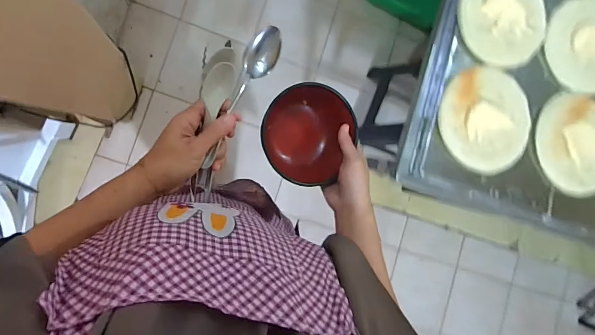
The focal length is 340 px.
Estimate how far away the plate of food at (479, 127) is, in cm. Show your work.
Edges: (484, 66), (484, 175)
Physical size ≈ 21.3 cm
Size in the image = 175 - 66 = 109 px
Distance = focal length · physical size / size in the image = 340 · 21.3 / 109 = 66.4 cm
